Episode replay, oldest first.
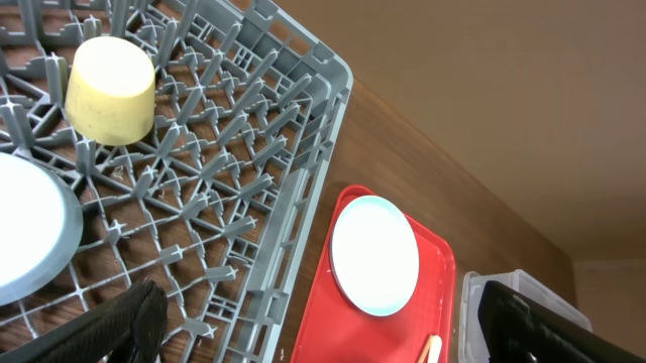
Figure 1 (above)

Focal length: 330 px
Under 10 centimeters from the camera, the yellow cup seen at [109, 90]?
no
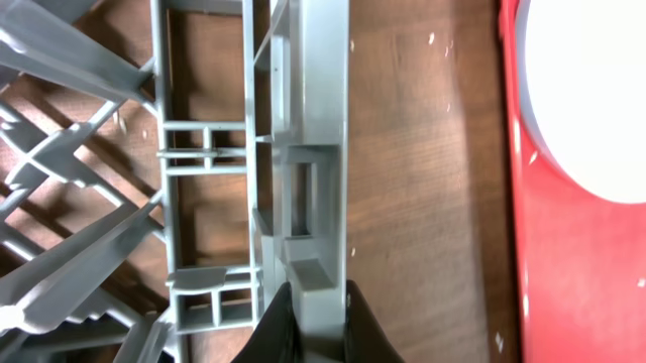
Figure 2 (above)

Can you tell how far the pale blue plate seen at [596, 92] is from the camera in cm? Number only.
21.0
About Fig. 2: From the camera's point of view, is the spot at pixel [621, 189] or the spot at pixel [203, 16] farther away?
spot at pixel [621, 189]
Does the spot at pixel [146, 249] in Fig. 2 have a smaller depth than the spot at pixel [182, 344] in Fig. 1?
yes
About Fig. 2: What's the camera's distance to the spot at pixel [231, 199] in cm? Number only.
16.0
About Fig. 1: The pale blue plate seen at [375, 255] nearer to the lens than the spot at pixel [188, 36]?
no
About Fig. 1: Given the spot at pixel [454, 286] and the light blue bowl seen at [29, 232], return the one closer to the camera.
light blue bowl seen at [29, 232]
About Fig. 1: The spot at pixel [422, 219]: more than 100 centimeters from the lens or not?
no
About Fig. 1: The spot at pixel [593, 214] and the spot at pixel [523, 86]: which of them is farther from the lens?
spot at pixel [593, 214]
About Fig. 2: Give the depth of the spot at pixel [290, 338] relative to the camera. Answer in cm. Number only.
6.7
